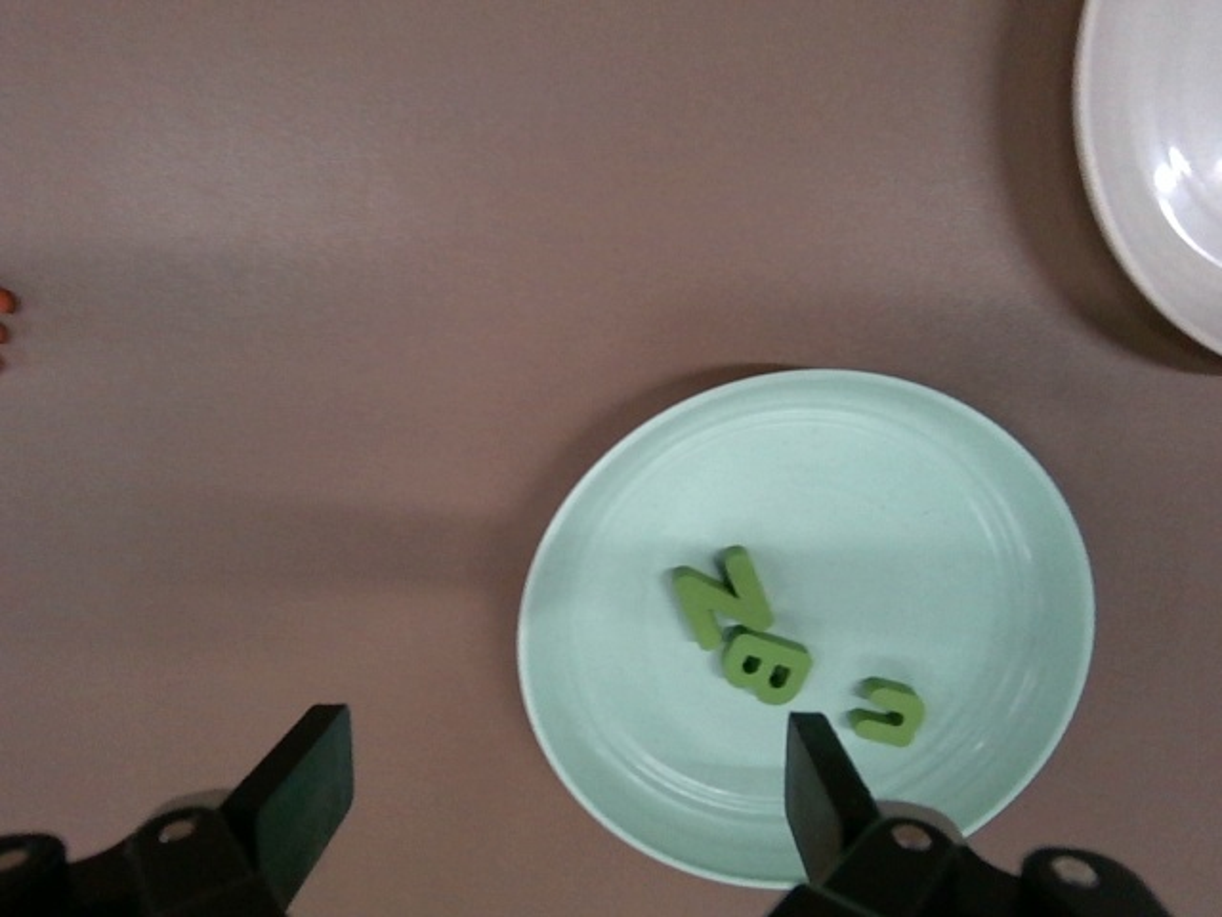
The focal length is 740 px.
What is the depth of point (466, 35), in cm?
23.4
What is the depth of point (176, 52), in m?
0.24
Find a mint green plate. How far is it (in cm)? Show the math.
Location: (919, 553)
Edges: (526, 701), (1080, 541)
Apparent size = √((1080 − 526)² + (701 − 541)²) = 577 px
Physical size ≈ 19.5 cm
Distance = focal length × physical size / apparent size = 740 × 19.5 / 577 = 25.0 cm
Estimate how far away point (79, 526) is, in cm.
27.8
